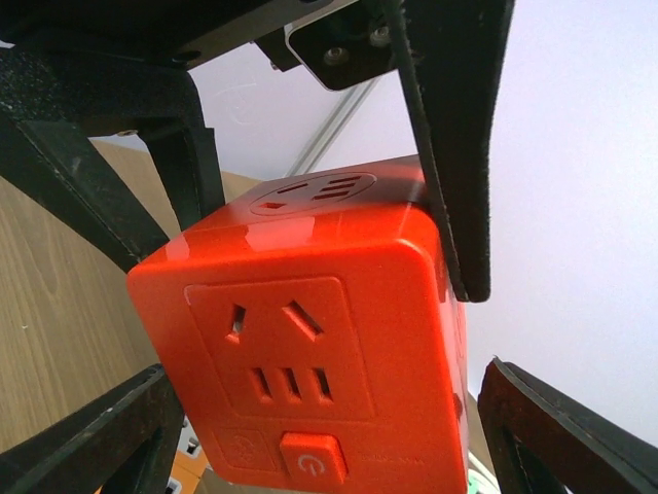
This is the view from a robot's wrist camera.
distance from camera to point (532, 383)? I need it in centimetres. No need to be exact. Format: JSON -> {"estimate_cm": 8}
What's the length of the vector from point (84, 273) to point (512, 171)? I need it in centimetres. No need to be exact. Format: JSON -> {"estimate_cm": 56}
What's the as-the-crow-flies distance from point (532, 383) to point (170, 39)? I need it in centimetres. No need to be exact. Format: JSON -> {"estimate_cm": 11}
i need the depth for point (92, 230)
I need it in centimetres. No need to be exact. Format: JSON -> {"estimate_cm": 8}
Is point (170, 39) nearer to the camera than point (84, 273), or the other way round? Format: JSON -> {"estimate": "point (170, 39)"}
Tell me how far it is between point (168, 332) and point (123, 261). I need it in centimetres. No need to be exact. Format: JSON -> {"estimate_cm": 2}
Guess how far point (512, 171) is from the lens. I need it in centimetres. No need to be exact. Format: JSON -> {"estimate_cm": 59}
